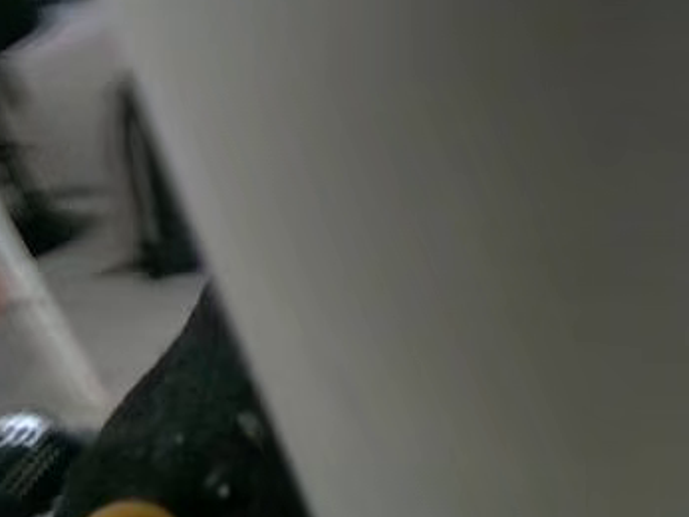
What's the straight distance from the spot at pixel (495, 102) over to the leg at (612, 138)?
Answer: 0.7 centimetres
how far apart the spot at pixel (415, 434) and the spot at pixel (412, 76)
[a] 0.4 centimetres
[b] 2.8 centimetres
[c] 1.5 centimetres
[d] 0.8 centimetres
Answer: b
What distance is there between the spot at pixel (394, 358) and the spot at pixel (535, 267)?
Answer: 1.4 centimetres
